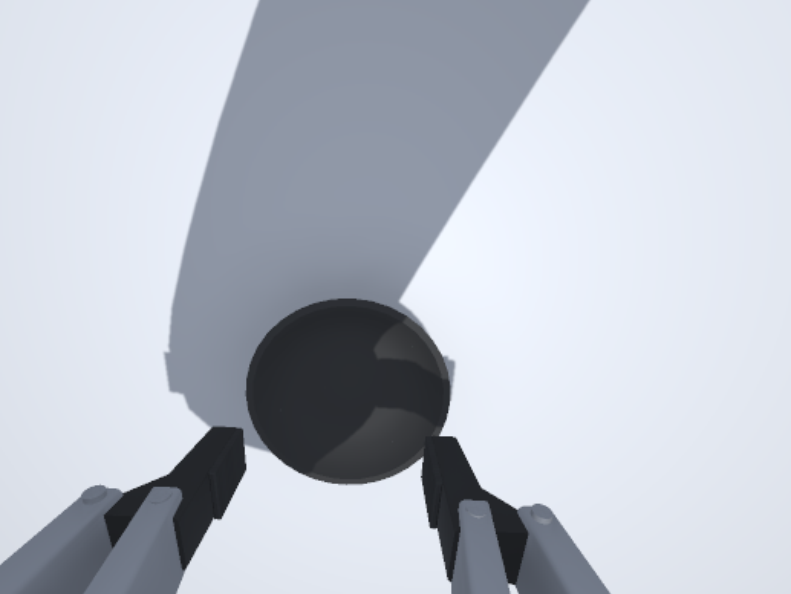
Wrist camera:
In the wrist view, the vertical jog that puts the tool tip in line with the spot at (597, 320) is 0.026 m up.
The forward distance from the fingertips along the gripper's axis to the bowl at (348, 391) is 0.055 m.
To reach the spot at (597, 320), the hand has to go right.
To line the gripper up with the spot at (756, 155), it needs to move 0.167 m to the right.
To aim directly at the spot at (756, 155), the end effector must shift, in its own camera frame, up.
